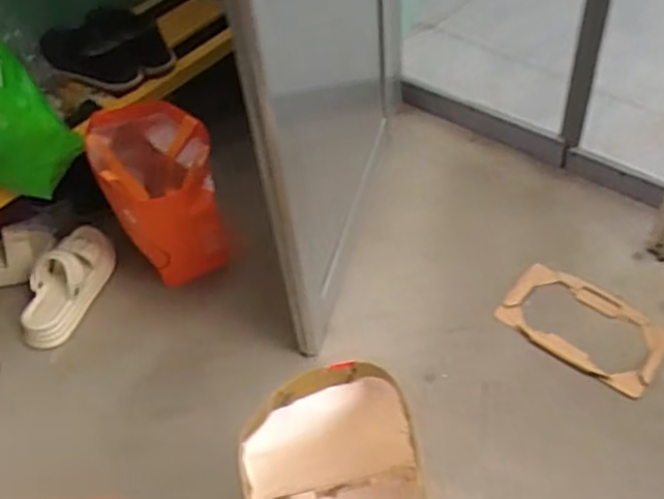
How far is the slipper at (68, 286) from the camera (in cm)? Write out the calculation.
Opposite edges: (99, 230), (24, 342)
Real span parallel to the image plane ~ 24.7 cm
Apparent span = sqrt((99 - 24)**2 + (342 - 230)**2) = 135 px
Focal length ~ 680 px
Depth = focal length * real span / apparent span = 680 * 24.7 / 135 = 124.4 cm
